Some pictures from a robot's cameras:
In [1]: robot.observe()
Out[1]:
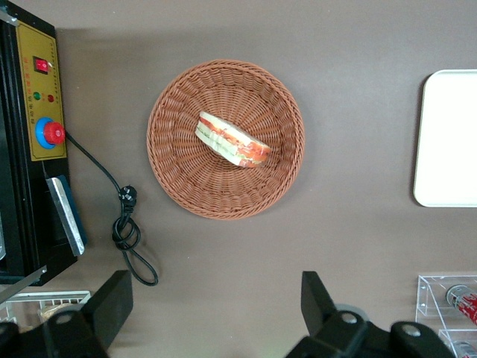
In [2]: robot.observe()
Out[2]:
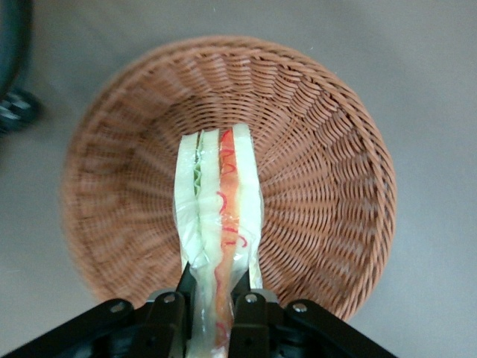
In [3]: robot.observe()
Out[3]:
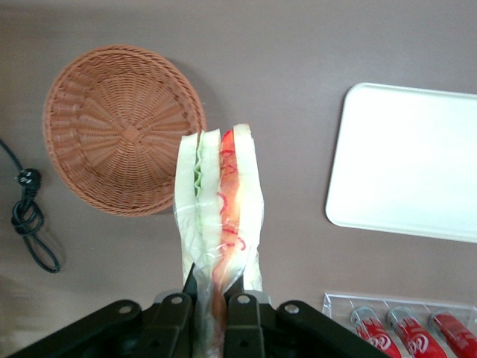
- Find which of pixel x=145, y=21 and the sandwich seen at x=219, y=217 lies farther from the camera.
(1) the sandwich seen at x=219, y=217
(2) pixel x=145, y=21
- 2
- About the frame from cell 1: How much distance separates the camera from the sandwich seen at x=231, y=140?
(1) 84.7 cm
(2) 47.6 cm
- 2
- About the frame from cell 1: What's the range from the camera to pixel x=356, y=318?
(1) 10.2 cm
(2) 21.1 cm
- 1
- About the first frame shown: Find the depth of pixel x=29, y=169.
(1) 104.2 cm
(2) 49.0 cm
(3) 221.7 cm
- 2
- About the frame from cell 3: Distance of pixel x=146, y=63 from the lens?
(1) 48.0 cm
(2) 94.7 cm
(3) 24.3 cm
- 1
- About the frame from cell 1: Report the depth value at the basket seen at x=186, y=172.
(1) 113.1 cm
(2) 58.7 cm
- 2
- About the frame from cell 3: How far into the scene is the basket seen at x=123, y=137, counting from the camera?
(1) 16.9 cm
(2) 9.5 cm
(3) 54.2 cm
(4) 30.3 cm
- 3
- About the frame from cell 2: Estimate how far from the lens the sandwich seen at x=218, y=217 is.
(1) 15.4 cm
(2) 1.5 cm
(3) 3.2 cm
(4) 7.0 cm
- 1
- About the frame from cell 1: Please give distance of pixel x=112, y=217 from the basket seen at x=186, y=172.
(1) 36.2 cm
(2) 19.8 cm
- 2
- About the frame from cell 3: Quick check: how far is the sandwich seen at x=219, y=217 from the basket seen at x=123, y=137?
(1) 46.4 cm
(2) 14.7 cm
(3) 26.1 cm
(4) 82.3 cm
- 1
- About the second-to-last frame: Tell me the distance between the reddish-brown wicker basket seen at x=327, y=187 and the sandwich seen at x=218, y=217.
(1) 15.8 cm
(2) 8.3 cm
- 1
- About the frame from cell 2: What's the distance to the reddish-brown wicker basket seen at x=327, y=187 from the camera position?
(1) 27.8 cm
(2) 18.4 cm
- 1
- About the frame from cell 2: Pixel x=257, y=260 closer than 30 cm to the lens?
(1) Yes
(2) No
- 1
